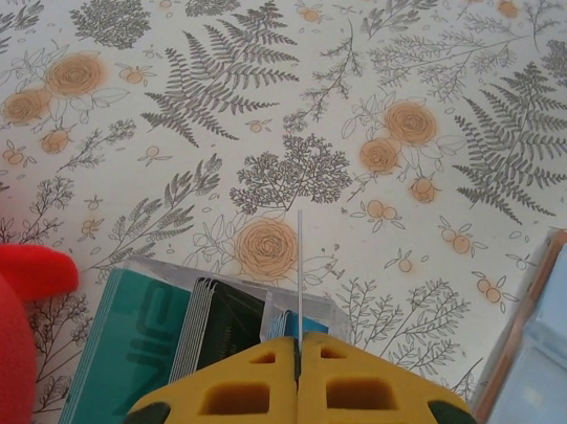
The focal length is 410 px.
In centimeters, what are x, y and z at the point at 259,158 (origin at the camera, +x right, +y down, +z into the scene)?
(-1.7, -3.7, 28.7)

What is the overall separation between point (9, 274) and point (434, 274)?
9.53 inches

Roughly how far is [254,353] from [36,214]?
0.760ft

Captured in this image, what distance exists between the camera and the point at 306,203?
276mm

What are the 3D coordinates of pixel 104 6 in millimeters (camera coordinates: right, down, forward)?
(-146, -168, 333)

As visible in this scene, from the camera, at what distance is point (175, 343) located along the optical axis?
0.623ft

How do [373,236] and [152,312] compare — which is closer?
[152,312]

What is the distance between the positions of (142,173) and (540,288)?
0.881ft

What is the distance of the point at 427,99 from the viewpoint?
1.050ft

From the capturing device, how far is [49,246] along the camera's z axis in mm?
251

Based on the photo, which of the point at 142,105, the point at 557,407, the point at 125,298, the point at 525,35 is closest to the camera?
the point at 125,298

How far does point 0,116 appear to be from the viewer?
28.4cm

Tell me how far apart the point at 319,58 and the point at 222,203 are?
0.486 feet

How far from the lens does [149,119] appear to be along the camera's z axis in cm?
29.2

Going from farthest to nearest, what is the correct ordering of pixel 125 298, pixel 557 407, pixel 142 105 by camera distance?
1. pixel 142 105
2. pixel 557 407
3. pixel 125 298

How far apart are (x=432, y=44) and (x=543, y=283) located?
21.1cm

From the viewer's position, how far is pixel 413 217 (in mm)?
278

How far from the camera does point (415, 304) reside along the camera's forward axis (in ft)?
0.833

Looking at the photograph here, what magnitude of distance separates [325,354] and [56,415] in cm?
19.9

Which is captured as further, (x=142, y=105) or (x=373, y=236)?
(x=142, y=105)

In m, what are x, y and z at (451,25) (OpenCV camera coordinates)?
(0.148, -0.165, 0.357)

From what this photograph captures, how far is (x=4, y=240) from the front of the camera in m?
0.250

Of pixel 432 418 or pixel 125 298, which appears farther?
pixel 125 298
